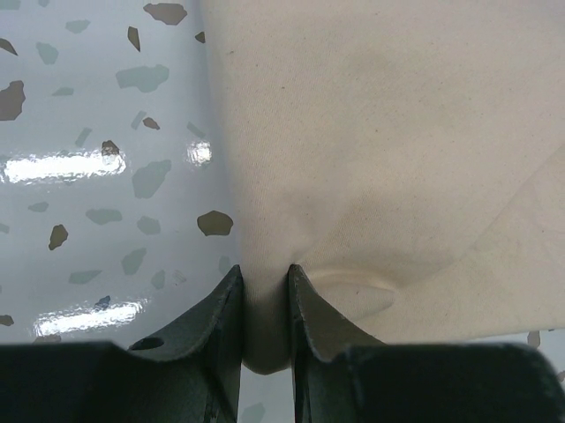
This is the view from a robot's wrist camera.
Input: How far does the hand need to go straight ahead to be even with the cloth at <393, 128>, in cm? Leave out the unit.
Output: 6.6
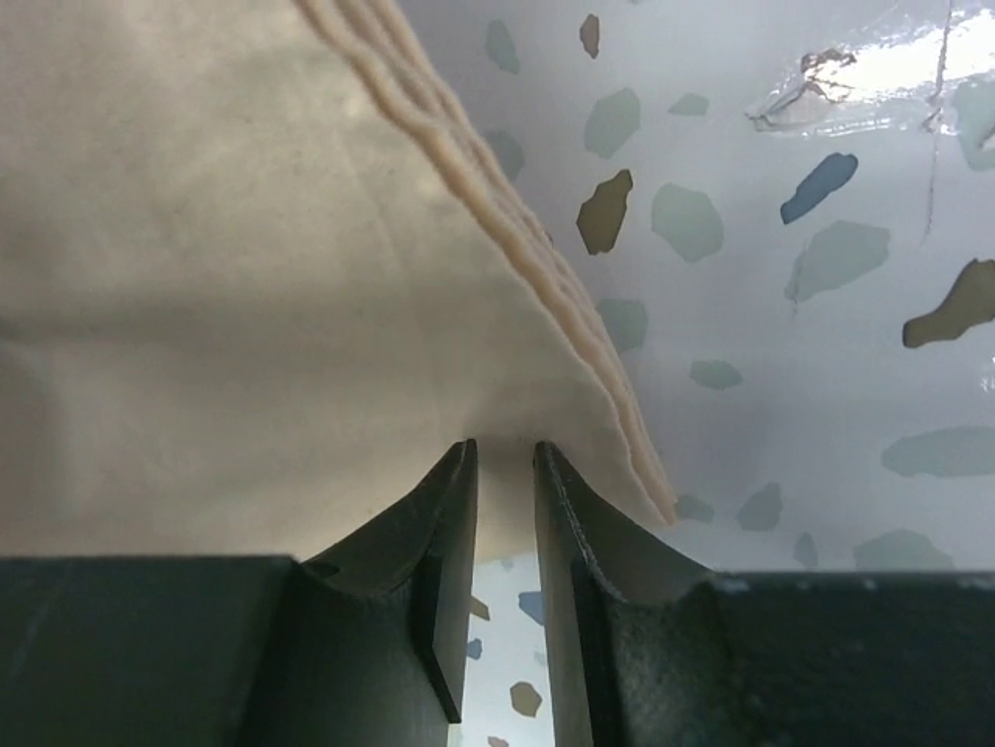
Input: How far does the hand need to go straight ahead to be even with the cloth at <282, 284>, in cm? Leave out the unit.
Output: 4.9
